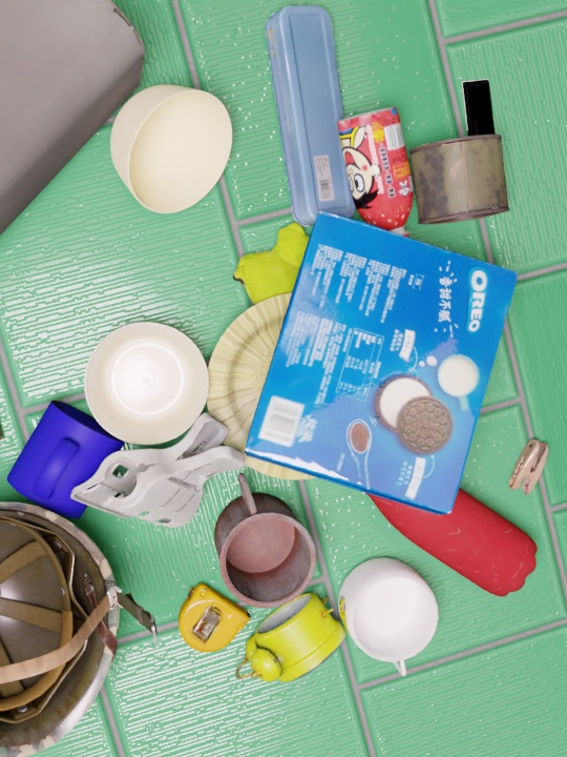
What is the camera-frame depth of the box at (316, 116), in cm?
95.0
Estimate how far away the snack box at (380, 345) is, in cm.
89.4
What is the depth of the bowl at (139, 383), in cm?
92.5
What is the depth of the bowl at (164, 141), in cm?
89.7
